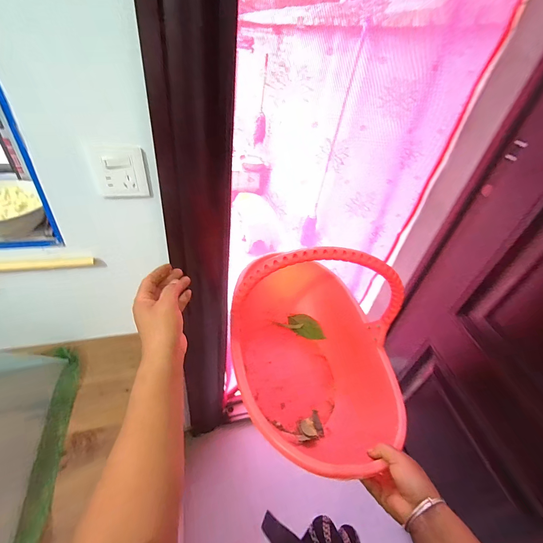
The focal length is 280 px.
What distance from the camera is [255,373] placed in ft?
2.14

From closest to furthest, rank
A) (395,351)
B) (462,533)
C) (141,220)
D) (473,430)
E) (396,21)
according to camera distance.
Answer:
(462,533)
(141,220)
(473,430)
(395,351)
(396,21)

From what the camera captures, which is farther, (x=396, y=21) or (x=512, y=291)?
(x=396, y=21)

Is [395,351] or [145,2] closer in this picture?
[145,2]

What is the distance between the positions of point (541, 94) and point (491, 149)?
0.478 feet

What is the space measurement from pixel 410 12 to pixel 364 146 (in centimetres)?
101.6

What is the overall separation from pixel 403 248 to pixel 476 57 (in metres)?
0.69

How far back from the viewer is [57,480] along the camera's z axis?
0.52 m

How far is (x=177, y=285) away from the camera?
1.291 ft

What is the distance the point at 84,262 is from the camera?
1.913 feet

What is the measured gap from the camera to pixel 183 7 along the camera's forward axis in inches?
15.12

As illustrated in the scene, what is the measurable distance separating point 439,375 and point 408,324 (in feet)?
0.64

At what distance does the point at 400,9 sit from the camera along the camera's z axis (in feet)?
4.57

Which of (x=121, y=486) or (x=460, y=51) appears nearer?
(x=121, y=486)

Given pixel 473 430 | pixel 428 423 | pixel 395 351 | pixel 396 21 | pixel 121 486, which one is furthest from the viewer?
pixel 396 21

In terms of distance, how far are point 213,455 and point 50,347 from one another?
2.725 feet

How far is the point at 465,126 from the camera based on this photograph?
0.97 m

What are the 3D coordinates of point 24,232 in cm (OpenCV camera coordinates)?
(-48.0, -7.6, 54.4)

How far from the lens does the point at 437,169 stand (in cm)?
105.5

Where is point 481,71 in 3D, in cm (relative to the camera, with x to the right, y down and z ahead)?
(66.8, -63.5, 88.8)

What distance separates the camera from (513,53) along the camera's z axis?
0.81m

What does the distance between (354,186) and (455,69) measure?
17.34 inches

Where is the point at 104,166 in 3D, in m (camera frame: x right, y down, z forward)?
(-0.289, -0.181, 0.484)
